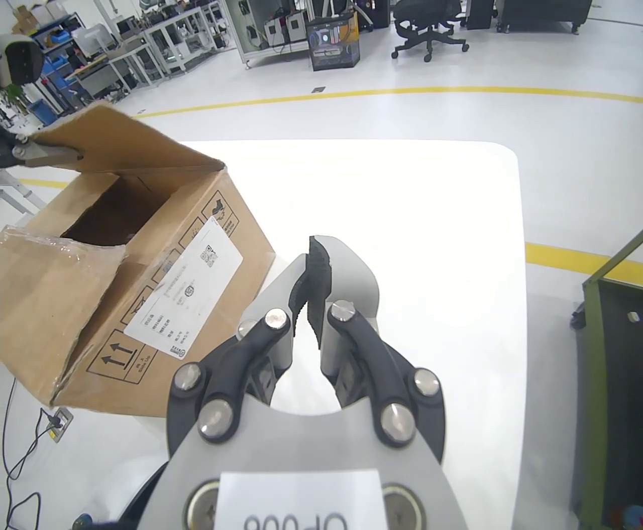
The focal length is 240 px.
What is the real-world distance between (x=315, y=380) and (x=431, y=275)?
0.189 meters

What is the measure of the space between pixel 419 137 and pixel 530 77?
3.889ft

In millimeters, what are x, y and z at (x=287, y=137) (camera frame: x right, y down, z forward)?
(-207, -902, 1849)

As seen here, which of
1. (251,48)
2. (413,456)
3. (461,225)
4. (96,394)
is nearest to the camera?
(413,456)

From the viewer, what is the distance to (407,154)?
17.56 inches

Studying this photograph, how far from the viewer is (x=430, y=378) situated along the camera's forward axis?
0.220ft

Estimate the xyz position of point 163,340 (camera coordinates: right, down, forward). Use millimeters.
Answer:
(-137, 78, 215)

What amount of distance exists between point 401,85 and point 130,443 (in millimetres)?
2570

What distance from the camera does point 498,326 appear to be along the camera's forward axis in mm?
248

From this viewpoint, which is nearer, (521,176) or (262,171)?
(262,171)

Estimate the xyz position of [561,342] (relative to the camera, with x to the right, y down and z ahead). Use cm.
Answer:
(80.8, 28.5, 71.9)

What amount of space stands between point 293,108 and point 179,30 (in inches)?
146.72

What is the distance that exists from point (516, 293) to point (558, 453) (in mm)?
730

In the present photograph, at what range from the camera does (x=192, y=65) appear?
4.089m

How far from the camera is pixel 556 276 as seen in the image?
0.839 meters

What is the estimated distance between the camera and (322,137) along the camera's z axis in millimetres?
1741

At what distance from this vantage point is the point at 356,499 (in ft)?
0.143

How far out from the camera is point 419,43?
2227mm

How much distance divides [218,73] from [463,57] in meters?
3.212

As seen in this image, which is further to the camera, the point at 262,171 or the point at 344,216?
the point at 262,171

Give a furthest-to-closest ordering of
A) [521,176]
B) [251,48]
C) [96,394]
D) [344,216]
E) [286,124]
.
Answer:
[251,48]
[286,124]
[521,176]
[344,216]
[96,394]

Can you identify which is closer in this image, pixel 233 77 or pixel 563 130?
pixel 563 130

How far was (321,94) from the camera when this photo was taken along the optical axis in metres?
2.198
